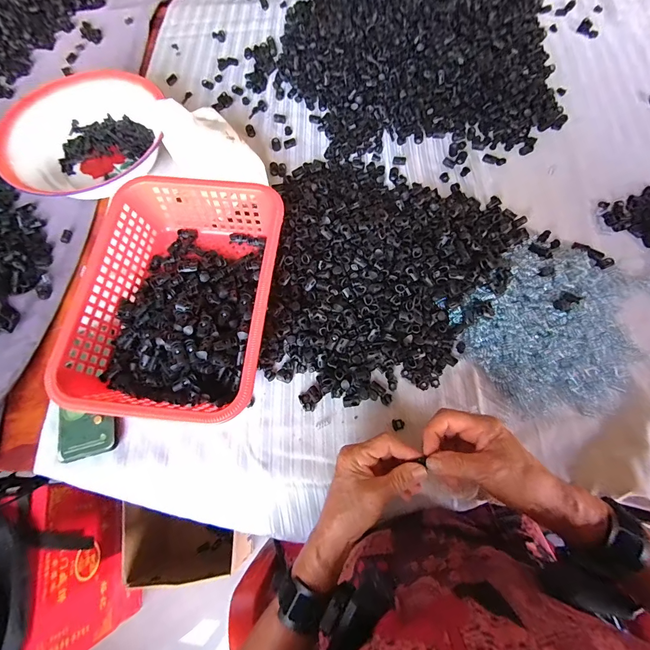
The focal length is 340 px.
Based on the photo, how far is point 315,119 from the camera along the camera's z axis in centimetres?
57.5

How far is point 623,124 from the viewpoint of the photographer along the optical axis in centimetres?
55.6

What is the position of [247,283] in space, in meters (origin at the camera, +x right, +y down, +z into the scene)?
(-0.103, -0.055, 0.453)

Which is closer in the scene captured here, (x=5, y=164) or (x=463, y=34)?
(x=5, y=164)

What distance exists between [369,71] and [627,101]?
0.430 m

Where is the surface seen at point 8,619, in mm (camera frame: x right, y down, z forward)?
(-464, 431, 502)

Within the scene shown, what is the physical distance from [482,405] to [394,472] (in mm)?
157

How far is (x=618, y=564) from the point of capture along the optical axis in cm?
30.3

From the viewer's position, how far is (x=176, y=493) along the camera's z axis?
16.45 inches

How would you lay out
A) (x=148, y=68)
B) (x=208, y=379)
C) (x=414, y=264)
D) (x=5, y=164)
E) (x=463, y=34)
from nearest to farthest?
(x=208, y=379), (x=414, y=264), (x=5, y=164), (x=463, y=34), (x=148, y=68)

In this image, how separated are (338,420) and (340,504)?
4.41 inches

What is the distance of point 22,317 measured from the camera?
468 millimetres

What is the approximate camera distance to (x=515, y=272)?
0.432m

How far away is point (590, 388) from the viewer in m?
0.412

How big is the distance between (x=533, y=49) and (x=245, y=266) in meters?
0.632

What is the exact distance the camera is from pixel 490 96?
0.544 metres

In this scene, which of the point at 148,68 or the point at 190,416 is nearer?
the point at 190,416

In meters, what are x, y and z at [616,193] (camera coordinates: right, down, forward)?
(0.431, -0.195, 0.508)

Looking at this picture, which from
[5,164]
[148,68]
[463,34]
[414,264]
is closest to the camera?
[414,264]

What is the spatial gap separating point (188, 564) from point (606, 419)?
823mm

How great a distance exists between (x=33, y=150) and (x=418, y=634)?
2.540ft

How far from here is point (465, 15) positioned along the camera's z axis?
1.947 ft

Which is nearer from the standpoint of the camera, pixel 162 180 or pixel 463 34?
pixel 162 180
